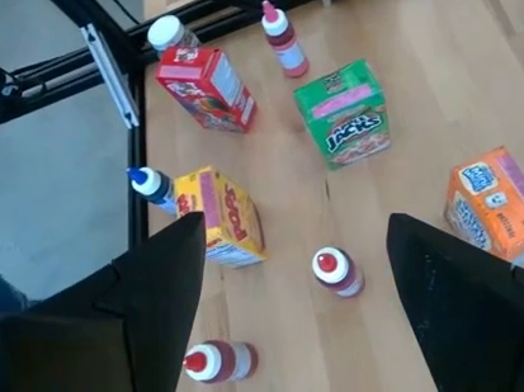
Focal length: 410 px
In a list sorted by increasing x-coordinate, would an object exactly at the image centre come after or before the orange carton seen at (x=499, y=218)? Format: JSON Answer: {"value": "before"}
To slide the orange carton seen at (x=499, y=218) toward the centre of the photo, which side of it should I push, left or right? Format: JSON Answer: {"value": "right"}
